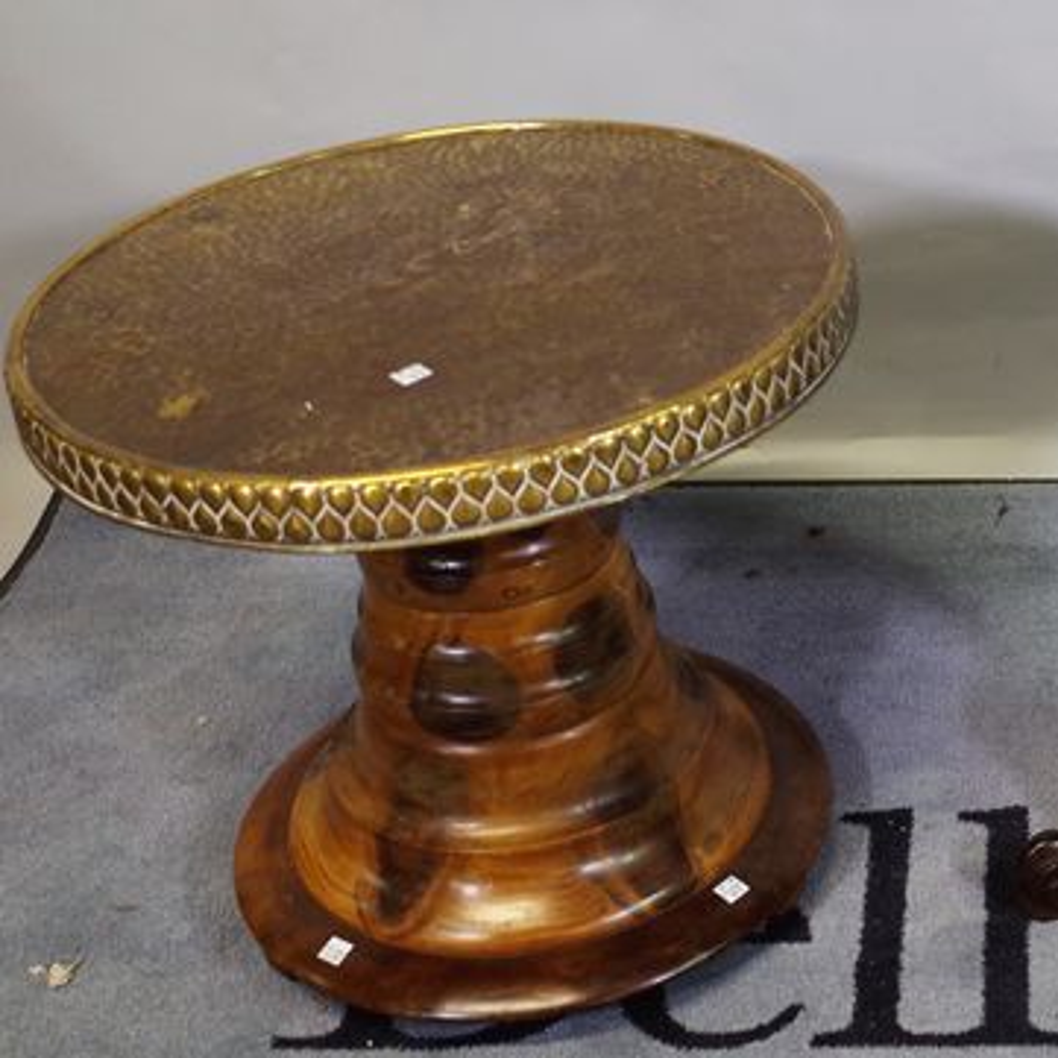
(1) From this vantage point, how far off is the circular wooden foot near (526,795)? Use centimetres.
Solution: 191.8 cm or so.
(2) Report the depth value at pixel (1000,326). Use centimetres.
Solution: Estimated at 241.9 cm.
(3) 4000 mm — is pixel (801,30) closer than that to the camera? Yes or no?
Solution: Yes.
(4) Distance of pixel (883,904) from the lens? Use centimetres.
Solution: 197.5 cm, roughly.
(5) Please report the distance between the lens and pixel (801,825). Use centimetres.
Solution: I'd estimate 200.4 cm.
